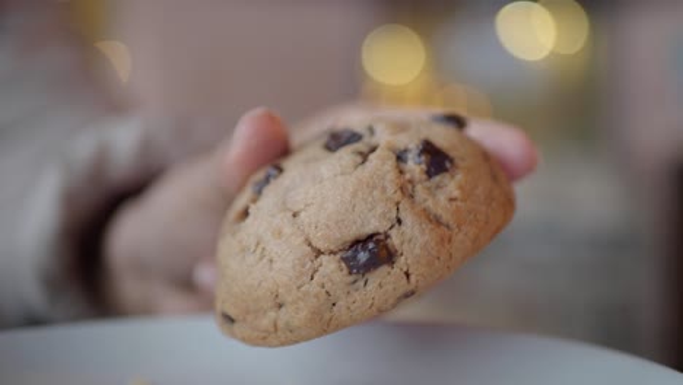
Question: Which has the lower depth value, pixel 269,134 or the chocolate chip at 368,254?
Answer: The chocolate chip at 368,254 is closest.

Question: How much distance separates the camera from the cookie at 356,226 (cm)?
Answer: The camera is 28.4 cm from the cookie at 356,226.

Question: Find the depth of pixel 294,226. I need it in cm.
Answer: Looks like 29.3 cm.

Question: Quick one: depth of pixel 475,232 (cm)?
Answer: Its depth is about 28.7 cm.

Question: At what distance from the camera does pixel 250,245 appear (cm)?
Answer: Maybe 30.2 cm.

